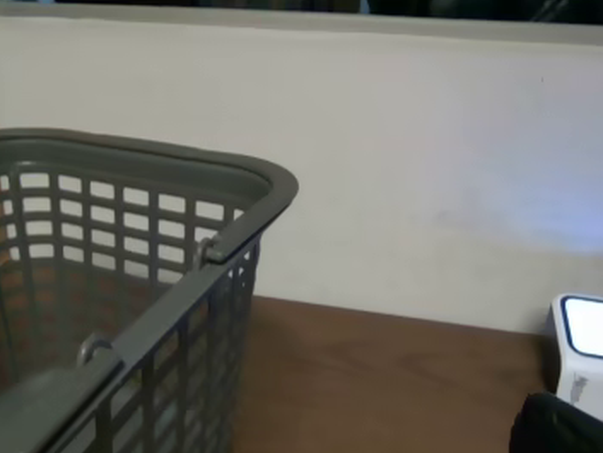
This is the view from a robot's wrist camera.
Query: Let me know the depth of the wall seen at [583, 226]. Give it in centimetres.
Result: Depth: 68.1 cm.
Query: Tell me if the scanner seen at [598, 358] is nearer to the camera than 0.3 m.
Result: No.
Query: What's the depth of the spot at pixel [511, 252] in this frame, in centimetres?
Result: It's about 70.3 cm away.
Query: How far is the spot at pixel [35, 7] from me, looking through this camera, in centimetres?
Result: It's 68.2 cm away.
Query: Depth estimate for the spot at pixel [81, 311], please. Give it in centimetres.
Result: 51.0 cm or so.
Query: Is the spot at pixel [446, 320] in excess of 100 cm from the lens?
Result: No.
